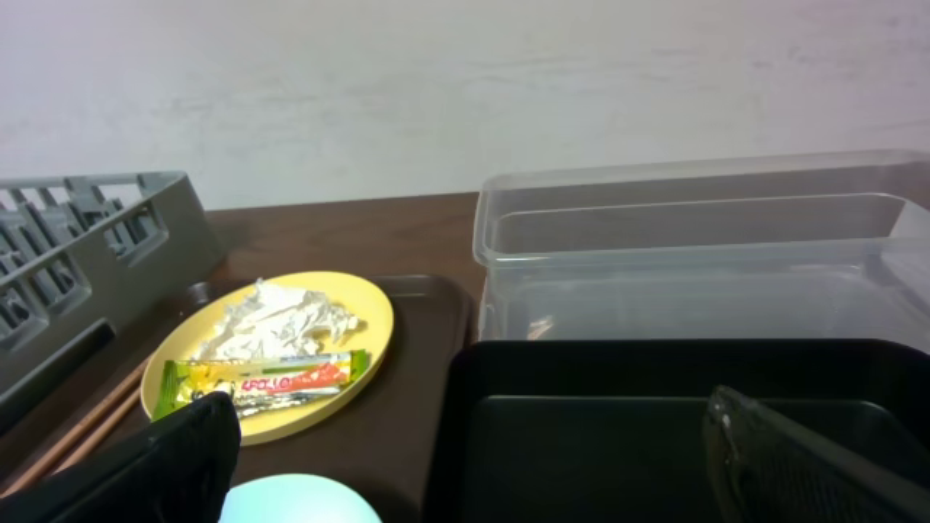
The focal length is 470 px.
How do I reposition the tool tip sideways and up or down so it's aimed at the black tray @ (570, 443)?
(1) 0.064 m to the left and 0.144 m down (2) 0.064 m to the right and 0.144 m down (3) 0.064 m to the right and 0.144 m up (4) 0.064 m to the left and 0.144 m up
2
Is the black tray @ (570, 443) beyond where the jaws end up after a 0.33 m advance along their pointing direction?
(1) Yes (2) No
2
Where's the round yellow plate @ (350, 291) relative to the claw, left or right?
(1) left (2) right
1
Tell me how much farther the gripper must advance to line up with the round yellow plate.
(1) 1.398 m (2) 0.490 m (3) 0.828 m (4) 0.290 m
4
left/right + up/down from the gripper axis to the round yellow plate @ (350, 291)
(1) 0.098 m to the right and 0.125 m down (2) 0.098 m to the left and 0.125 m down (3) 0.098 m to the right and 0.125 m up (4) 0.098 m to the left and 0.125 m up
2
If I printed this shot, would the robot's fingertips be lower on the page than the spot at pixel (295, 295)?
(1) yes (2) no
1
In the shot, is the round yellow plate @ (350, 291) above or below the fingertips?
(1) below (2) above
2
